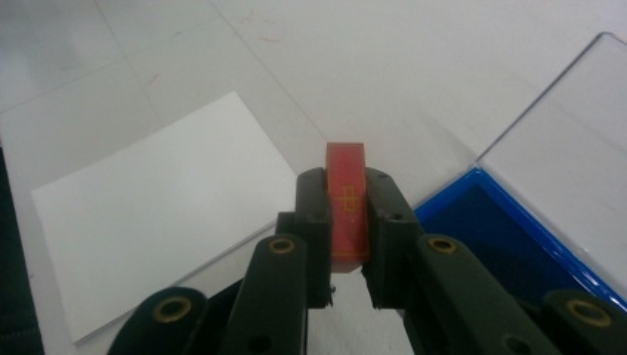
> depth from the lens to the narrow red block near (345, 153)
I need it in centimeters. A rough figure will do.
10 centimeters
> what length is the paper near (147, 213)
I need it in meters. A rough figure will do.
0.15 meters
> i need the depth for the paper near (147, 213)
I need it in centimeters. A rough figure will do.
20 centimeters
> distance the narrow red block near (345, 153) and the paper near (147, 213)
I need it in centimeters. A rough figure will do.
16 centimeters
